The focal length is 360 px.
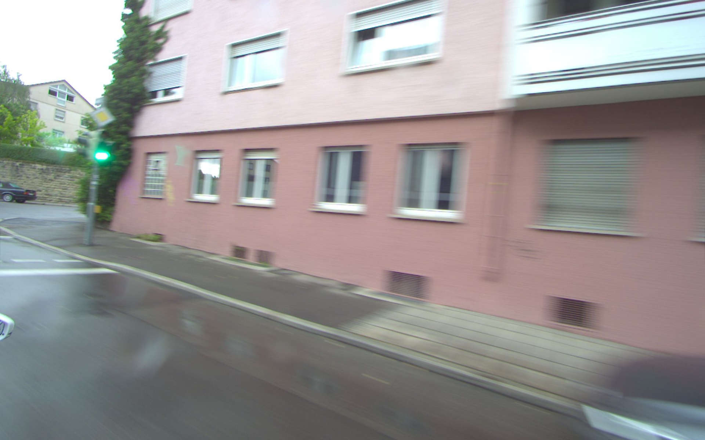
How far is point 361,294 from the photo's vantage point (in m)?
7.58

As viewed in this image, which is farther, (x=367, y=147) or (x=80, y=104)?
(x=80, y=104)

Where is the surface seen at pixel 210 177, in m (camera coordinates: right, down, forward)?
(-4.41, -1.56, 11.15)

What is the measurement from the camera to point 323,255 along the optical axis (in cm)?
871

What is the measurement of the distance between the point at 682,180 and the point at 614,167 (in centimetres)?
88

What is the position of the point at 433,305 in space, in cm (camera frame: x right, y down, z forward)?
(157, 144, 718)

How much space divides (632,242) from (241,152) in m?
9.19

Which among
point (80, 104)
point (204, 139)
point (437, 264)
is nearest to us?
point (437, 264)

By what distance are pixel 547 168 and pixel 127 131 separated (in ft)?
43.7

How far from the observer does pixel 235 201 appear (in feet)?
33.9

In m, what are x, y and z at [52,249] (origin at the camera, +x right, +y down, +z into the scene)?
(-8.05, 0.49, 9.66)

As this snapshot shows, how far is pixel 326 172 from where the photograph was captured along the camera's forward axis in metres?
10.2

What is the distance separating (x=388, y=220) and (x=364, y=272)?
1239mm

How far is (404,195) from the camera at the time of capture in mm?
7894

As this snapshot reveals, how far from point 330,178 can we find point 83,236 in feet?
28.5

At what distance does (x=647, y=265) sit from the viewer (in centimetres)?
565

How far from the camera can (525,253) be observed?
256 inches

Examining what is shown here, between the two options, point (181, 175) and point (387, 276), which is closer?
point (387, 276)

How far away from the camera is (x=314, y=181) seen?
352 inches

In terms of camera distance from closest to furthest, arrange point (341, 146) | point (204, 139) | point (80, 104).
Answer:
point (341, 146) < point (204, 139) < point (80, 104)

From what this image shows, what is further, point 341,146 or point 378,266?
point 341,146

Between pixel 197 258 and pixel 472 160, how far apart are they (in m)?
7.40

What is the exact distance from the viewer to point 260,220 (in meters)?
9.84
